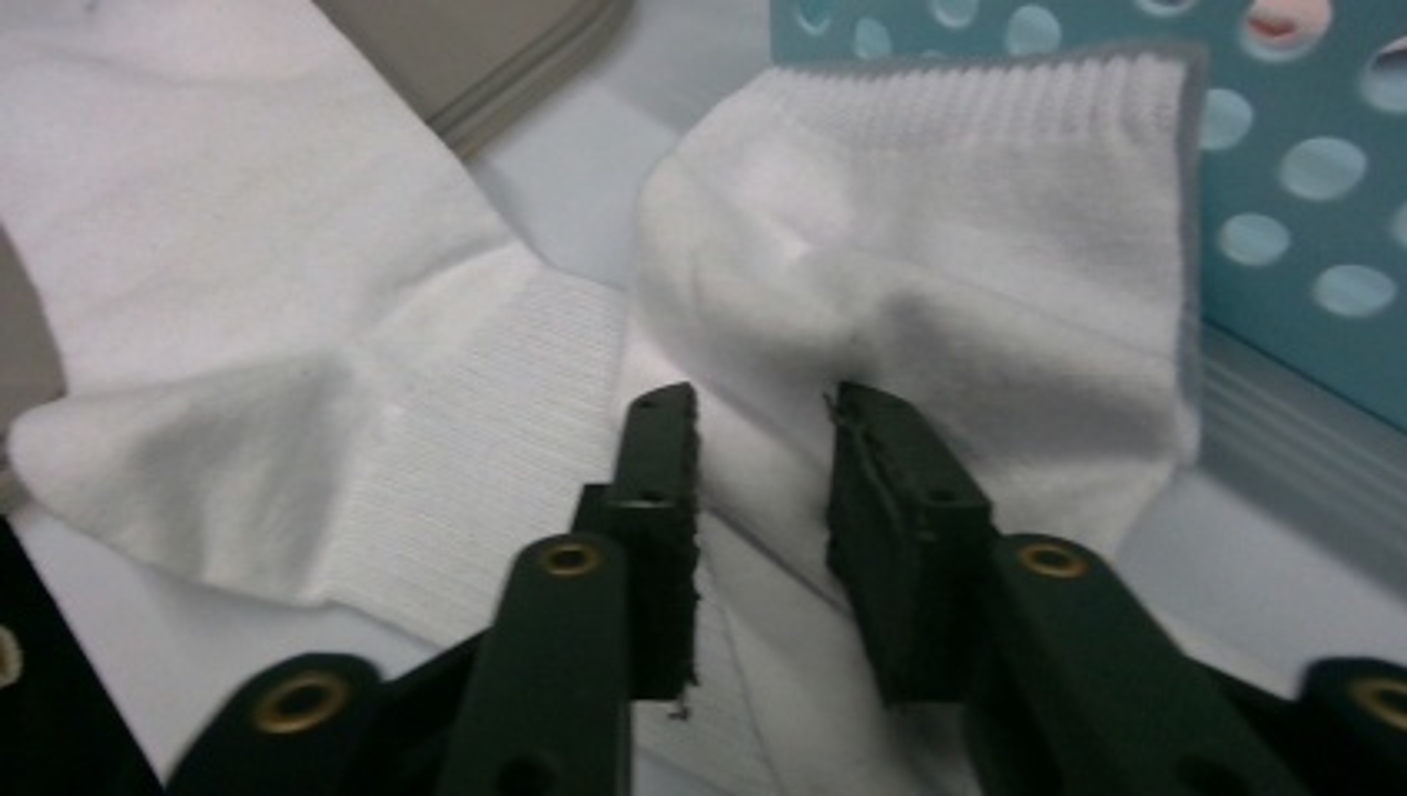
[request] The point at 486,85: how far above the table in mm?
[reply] 0 mm
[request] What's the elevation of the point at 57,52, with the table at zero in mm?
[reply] 16 mm
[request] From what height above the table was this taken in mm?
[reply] 116 mm
